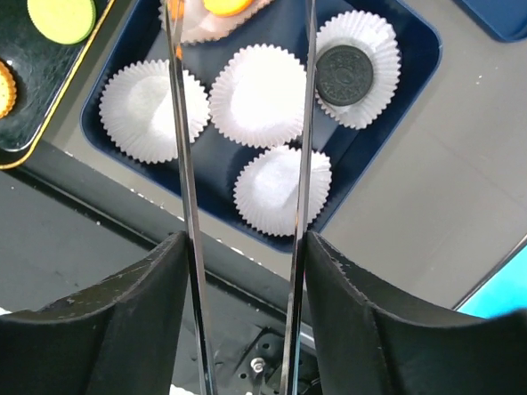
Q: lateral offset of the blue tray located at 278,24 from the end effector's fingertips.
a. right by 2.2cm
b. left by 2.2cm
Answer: a
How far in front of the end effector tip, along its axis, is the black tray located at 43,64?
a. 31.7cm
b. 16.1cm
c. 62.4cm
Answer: b
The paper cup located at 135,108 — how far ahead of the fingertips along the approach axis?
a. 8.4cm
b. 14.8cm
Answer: b
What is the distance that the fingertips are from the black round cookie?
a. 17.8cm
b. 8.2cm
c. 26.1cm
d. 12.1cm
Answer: a
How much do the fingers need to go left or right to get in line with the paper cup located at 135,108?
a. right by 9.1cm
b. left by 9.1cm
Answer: b
